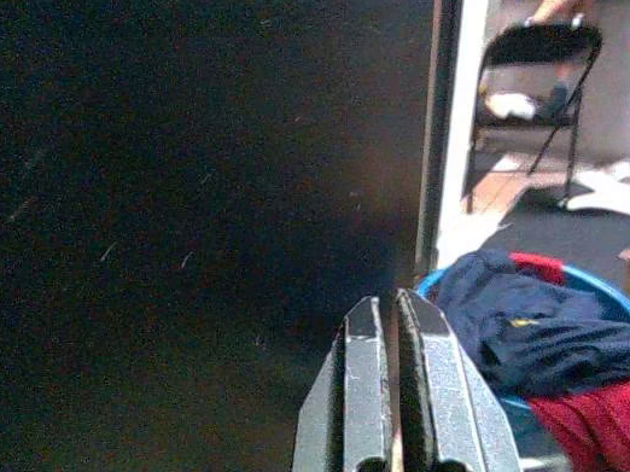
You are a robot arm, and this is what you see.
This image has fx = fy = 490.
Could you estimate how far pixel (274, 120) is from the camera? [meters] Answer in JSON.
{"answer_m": 0.371}
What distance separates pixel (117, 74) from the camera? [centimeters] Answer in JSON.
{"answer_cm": 25.1}
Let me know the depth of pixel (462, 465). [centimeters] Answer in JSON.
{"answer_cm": 6.3}
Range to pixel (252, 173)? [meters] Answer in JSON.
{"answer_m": 0.362}
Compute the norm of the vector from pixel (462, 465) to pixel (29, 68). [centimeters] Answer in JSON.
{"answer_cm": 23.1}
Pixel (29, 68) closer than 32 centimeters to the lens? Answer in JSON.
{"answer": true}
